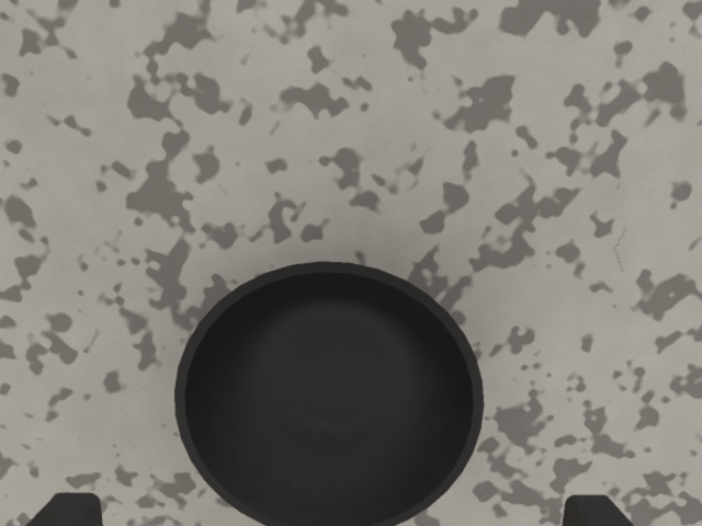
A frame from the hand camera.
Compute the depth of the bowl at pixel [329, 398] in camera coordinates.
17.6 centimeters
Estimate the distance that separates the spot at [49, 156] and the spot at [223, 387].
8.8 centimeters
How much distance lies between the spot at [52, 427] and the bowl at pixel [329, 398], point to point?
9.8 centimeters
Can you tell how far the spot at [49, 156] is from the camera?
16.0 centimeters
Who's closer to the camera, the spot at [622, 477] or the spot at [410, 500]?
The spot at [410, 500]
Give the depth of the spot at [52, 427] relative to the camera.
18.4 centimeters
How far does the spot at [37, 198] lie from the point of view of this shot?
16.3 centimeters
